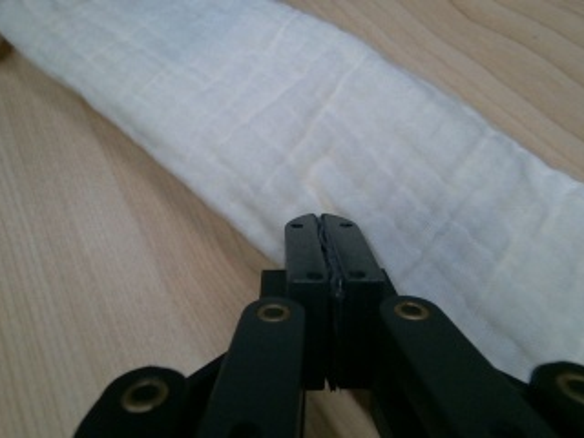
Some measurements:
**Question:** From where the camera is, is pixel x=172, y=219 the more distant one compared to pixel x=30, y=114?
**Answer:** no

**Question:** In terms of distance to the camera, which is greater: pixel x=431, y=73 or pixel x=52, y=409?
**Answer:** pixel x=431, y=73

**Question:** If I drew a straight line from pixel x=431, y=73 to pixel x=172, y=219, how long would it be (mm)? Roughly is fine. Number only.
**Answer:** 104

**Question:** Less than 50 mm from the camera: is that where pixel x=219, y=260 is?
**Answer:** no

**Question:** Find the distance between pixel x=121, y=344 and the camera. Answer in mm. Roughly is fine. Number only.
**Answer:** 111

